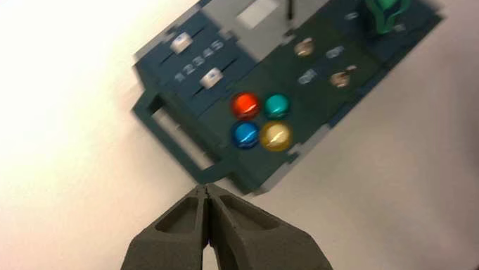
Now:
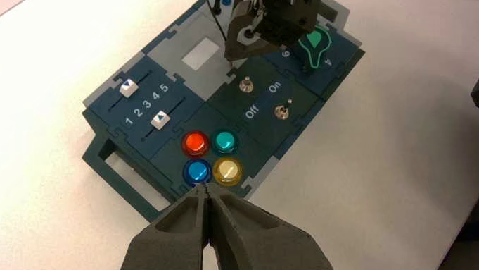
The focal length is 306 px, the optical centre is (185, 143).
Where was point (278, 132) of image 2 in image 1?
[334, 99]
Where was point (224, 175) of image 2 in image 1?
[272, 139]
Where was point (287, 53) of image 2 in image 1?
[354, 15]
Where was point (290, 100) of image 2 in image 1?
[352, 66]
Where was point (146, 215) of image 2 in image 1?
[190, 171]
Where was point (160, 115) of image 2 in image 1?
[211, 74]
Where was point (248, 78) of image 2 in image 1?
[307, 40]
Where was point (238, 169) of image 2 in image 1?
[287, 135]
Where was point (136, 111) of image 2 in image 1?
[187, 67]
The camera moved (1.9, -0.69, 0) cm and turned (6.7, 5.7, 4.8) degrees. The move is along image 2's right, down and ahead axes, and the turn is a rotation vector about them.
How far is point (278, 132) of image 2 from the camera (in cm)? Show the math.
Same point in image 1: (334, 99)
Lens distortion: small
Without the rotation = (334, 99) rotated by (-6.7, -5.7, -4.8) degrees = (294, 126)
Parallax in x = 294 - 278 = 16 px
Pixels from centre = 294 - 185 = 109 px
Depth = (focal length · move right - pixels from centre · move ahead) / parallax = (306 · 1.9 - 109 · 0) / 16 = (581.4 - 0) / 16 = 581.4 / 16 = 36.3 cm
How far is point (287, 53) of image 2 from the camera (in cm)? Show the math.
Same point in image 1: (354, 15)
Lens distortion: small
Without the rotation = (354, 15) rotated by (-6.7, -5.7, -4.8) degrees = (302, 49)
Parallax in x = 302 - 287 = 15 px
Pixels from centre = 302 - 185 = 117 px
Depth = (focal length · move right - pixels from centre · move ahead) / parallax = (306 · 1.9 - 117 · 0) / 15 = (581.4 - 0) / 15 = 581.4 / 15 = 38.8 cm
